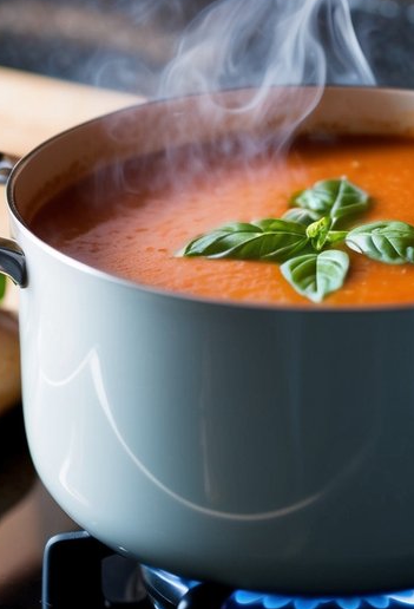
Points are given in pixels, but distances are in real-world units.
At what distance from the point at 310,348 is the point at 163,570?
169mm

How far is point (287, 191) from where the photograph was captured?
959mm

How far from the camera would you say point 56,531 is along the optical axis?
1.01 m

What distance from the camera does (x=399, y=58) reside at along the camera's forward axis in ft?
4.51

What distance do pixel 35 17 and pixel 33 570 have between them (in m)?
0.73

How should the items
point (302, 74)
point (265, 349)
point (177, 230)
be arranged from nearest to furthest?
point (265, 349), point (177, 230), point (302, 74)

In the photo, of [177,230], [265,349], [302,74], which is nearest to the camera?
[265,349]

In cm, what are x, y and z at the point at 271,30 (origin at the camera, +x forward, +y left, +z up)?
(141, -5, 23)

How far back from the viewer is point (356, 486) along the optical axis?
2.43 feet

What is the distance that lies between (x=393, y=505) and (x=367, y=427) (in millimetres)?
43

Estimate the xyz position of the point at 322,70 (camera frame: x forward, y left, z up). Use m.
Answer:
(1.26, -0.09, 0.18)

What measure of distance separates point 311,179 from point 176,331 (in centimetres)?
27

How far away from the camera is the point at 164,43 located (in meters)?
1.50

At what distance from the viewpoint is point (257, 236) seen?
33.2 inches

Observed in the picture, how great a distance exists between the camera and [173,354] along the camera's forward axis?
74 cm

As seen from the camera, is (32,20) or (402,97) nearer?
(402,97)

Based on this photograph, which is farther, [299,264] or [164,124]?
[164,124]

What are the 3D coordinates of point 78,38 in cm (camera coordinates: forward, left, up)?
(155, 12, 24)

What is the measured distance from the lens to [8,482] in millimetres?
1061

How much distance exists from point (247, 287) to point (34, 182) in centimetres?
15

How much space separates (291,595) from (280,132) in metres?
0.33

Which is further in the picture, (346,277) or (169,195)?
(169,195)

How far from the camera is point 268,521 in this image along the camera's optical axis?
2.48 ft
